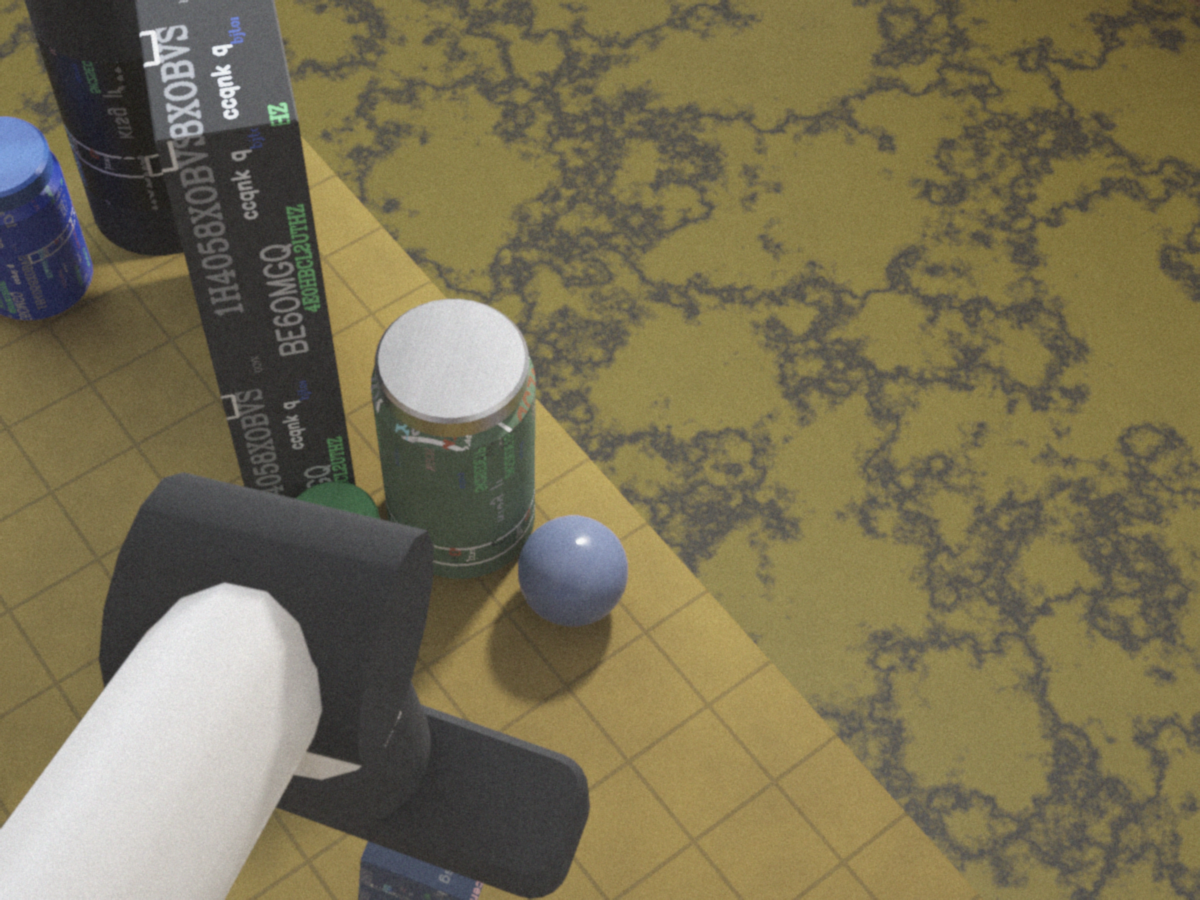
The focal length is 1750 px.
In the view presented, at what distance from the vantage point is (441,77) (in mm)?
2095

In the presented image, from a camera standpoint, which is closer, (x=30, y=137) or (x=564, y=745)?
(x=564, y=745)

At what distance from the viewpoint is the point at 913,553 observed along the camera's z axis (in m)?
1.756

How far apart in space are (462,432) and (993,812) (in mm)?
972

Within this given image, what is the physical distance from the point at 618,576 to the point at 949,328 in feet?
3.679

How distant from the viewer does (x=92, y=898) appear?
11.81 inches

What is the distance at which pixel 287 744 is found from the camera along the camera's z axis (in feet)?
1.181

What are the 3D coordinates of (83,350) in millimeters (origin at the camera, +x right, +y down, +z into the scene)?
(-292, -56, 990)

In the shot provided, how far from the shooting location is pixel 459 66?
2.106 metres

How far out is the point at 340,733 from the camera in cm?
38.1

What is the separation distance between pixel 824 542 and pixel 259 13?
1145mm

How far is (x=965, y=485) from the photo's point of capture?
180.2cm

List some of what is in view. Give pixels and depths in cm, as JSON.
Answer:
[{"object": "jar", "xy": [457, 432], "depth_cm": 80.2}, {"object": "ball", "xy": [572, 571], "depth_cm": 86.2}]

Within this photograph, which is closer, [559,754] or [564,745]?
[559,754]

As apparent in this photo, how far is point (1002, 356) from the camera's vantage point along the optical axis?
189.5cm

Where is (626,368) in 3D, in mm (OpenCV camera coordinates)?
(28, -87, 1869)

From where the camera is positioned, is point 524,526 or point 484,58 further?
point 484,58

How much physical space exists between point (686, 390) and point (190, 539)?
1.486 m
